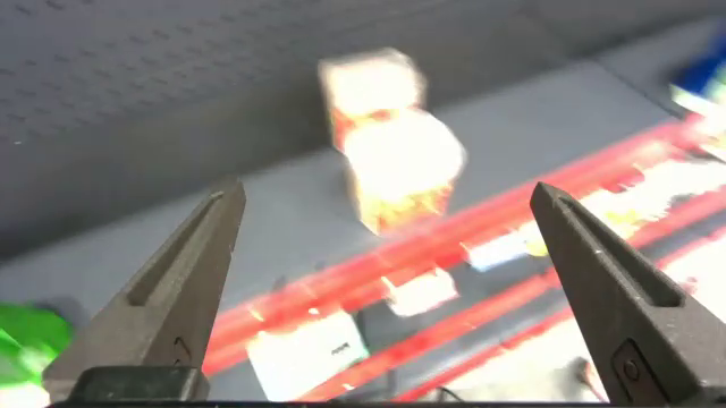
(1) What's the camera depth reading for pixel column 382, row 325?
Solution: approx. 70.3 cm
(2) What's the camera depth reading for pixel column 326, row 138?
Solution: approx. 42.7 cm
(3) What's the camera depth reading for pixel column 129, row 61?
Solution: approx. 40.3 cm
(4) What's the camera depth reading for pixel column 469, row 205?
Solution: approx. 36.3 cm
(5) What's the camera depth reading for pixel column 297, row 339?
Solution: approx. 62.7 cm
